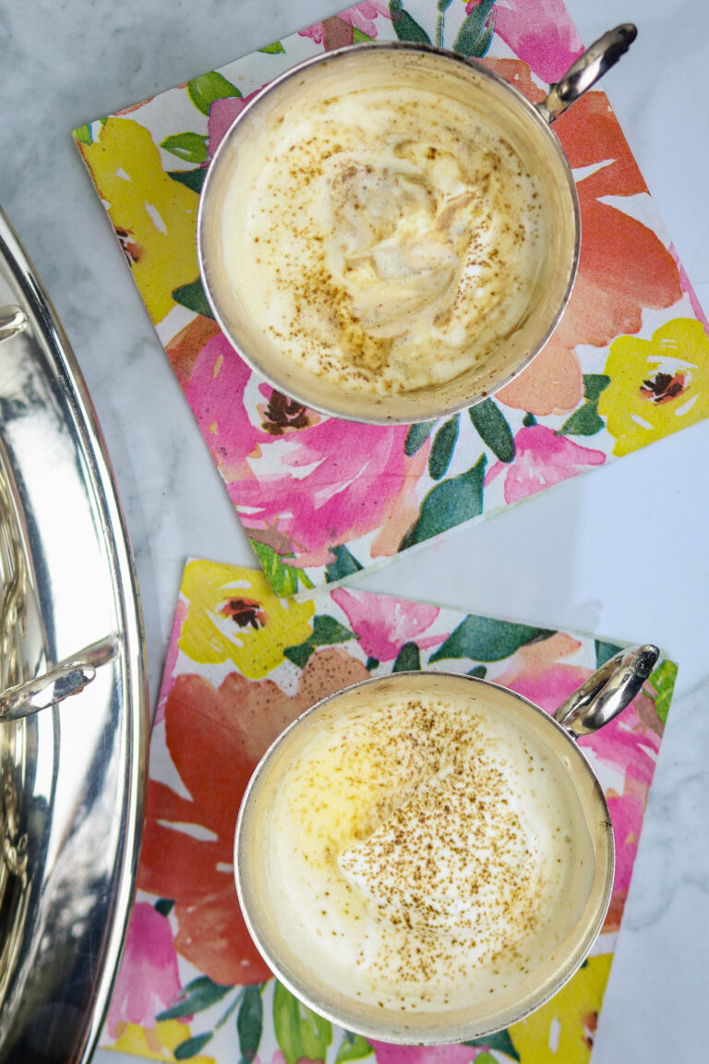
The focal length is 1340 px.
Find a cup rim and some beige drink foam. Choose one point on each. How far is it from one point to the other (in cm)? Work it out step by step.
Cup rim: at (372, 401), depth ≈ 28.6 cm
Beige drink foam: at (426, 852), depth ≈ 28.8 cm
Gap across the image ≈ 9.7 cm
Depth gap = 28.8 − 28.6 = 0.2 cm
Straight-line distance = √(gap across the image² + depth gap²) = √(9.7² + 0.2²) = 9.7 cm
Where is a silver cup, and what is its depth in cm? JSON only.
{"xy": [510, 126], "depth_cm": 28.3}
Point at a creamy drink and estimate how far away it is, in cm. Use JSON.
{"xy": [389, 233], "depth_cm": 28.8}
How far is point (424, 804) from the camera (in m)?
0.288
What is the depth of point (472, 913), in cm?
28.8
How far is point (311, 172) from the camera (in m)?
0.292
